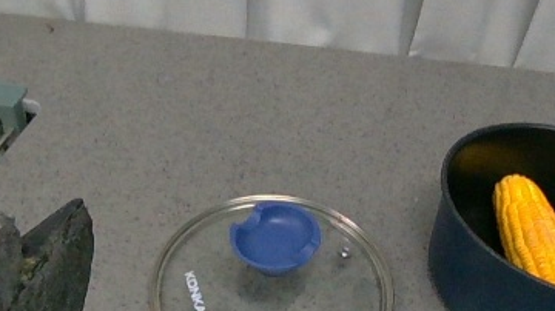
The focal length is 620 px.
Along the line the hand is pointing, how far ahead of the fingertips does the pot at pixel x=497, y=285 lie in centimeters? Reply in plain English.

The pot is 19.1 centimeters ahead.

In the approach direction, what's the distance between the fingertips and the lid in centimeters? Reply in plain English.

22.9 centimeters in the pointing direction.

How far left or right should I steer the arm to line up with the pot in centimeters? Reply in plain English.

Around 11.8 centimeters to the right.

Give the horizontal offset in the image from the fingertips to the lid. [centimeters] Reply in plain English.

2.0 centimeters to the left to line up with the lid.

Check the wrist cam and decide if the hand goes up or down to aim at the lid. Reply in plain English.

Head down to aim at the lid.

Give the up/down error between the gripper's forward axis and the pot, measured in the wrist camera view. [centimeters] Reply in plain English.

Offset is 21.5 centimeters down.

